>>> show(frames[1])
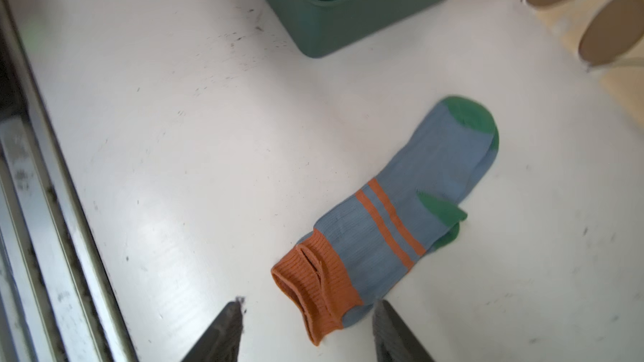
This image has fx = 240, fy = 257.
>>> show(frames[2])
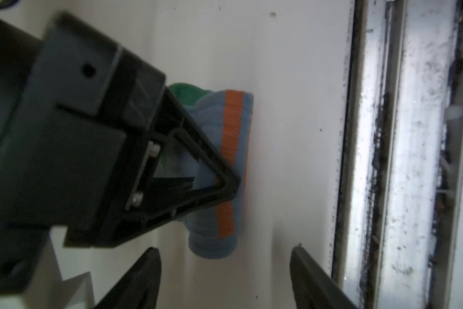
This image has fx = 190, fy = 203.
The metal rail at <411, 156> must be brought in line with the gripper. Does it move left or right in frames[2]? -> Left.
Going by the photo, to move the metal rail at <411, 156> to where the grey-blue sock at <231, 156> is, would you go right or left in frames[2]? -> Left.
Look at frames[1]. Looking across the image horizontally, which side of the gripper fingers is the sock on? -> Right.
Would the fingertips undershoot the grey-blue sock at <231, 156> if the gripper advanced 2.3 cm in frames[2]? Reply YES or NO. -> YES.
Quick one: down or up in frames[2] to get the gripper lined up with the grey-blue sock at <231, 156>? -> Up.
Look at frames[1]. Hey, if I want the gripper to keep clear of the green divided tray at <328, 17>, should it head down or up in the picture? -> Down.
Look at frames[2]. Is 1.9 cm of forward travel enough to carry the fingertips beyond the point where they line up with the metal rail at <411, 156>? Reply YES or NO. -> NO.
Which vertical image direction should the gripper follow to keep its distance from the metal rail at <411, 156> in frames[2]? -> Down.
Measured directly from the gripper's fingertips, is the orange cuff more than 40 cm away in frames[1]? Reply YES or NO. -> NO.
